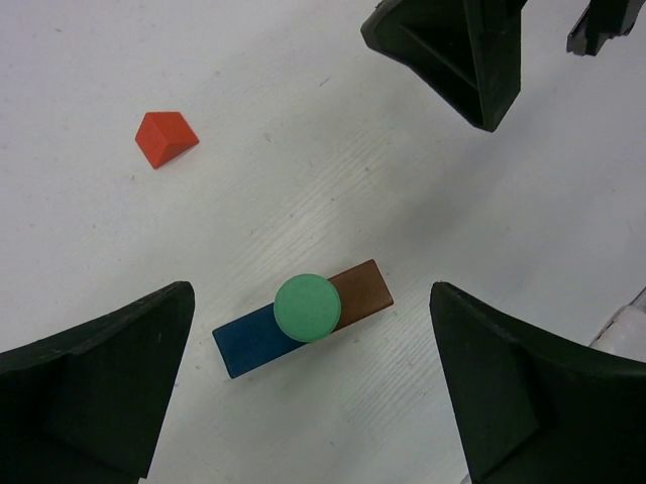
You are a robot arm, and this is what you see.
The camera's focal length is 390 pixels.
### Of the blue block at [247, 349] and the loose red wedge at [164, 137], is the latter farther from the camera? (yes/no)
yes

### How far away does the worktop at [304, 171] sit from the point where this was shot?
30.4 cm

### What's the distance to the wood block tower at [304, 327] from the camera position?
17.4 cm

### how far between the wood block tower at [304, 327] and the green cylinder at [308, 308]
0.9 cm

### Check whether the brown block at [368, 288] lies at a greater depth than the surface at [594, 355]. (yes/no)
yes

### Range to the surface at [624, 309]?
28.4 cm

